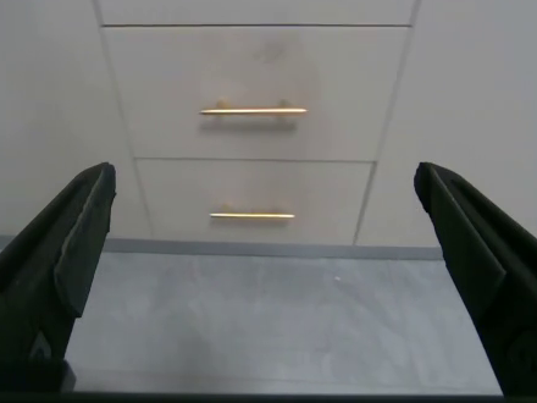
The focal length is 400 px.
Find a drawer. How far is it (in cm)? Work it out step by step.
Pixel: (187, 68)
Opposite edges: (120, 90), (390, 94)
Apparent size = sqrt((390 - 120)^2 + (94 - 90)^2) = 270 px
Real size: about 41.1 cm
Depth = focal length * real size / apparent size = 400 * 41.1 / 270 = 60.9 cm
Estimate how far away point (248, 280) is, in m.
0.875
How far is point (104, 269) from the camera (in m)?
0.894
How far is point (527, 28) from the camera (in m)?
0.534
